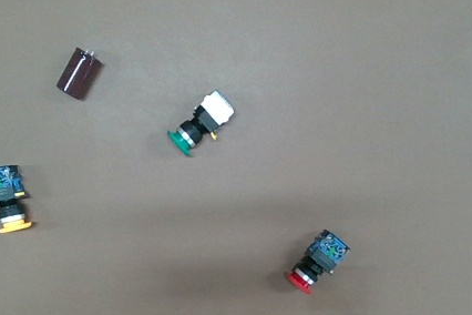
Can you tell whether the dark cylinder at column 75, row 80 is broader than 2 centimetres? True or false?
True.
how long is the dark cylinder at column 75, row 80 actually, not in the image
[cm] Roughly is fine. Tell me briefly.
About 5 centimetres.
